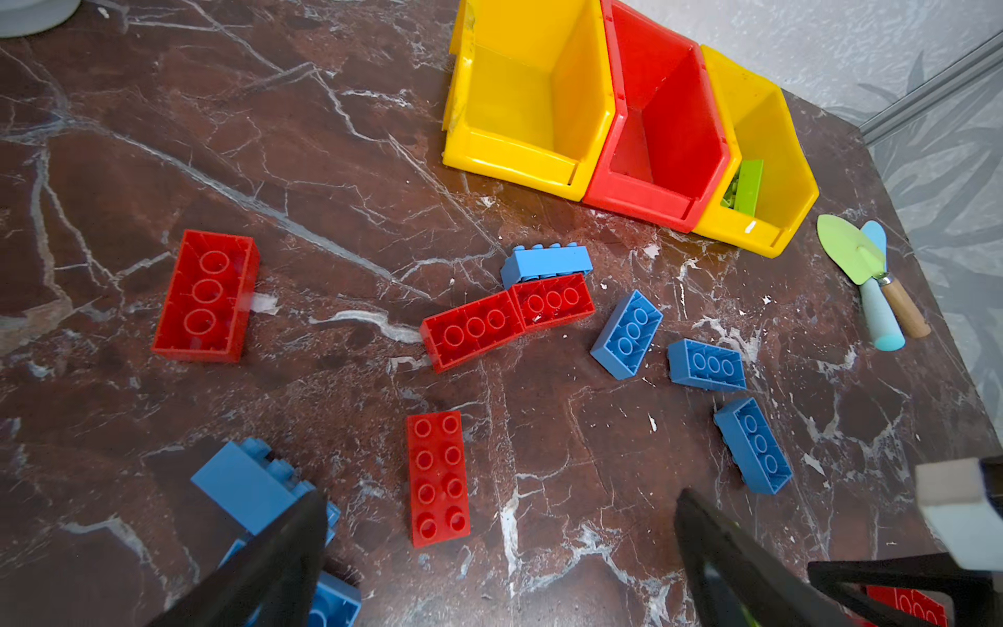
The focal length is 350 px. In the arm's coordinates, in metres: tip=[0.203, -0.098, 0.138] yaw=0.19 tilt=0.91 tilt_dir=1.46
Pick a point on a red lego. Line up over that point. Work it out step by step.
Red lego: pixel (207, 305)
Spot straight below the gripper: (423, 490)
Gap right in the image ~ -0.119 m
Gap up in the image ~ 0.085 m
Image right, in the arm's axes = (cos(yaw), sin(yaw)) = (cos(0.19), sin(0.19)) = (0.982, 0.189)
Image up, in the arm's axes = (-sin(yaw), cos(yaw)) = (-0.189, 0.982)
Move = gap right * image right + gap up * image up = -0.119 * (0.982, 0.189) + 0.085 * (-0.189, 0.982) = (-0.133, 0.061) m
New position = tip + move = (0.203, -0.098) + (-0.133, 0.061) = (0.070, -0.037) m
Distance to move = sqrt((-0.133)**2 + 0.061**2) = 0.146 m
Already lined up (within 0.02 m)? 0.146 >= 0.02, so no
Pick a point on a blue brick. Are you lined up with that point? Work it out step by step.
Blue brick: pixel (621, 345)
Spot straight below the gripper: (423, 490)
Gap right in the image ~ 0.151 m
Gap up in the image ~ 0.093 m
Image right, in the arm's axes = (cos(yaw), sin(yaw)) = (cos(0.19), sin(0.19)) = (0.982, 0.189)
Image up, in the arm's axes = (-sin(yaw), cos(yaw)) = (-0.189, 0.982)
Move = gap right * image right + gap up * image up = 0.151 * (0.982, 0.189) + 0.093 * (-0.189, 0.982) = (0.131, 0.120) m
New position = tip + move = (0.203, -0.098) + (0.131, 0.120) = (0.334, 0.022) m
Distance to move = sqrt(0.131**2 + 0.120**2) = 0.178 m
Lined up (within 0.02 m)? 0.178 >= 0.02, so no
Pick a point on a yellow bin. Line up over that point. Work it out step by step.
Yellow bin: pixel (531, 107)
Spot straight below the gripper: (423, 490)
Gap right in the image ~ 0.086 m
Gap up in the image ~ 0.318 m
Image right, in the arm's axes = (cos(yaw), sin(yaw)) = (cos(0.19), sin(0.19)) = (0.982, 0.189)
Image up, in the arm's axes = (-sin(yaw), cos(yaw)) = (-0.189, 0.982)
Move = gap right * image right + gap up * image up = 0.086 * (0.982, 0.189) + 0.318 * (-0.189, 0.982) = (0.024, 0.329) m
New position = tip + move = (0.203, -0.098) + (0.024, 0.329) = (0.227, 0.231) m
Distance to move = sqrt(0.024**2 + 0.329**2) = 0.330 m
Already lined up (within 0.02 m)? 0.330 >= 0.02, so no
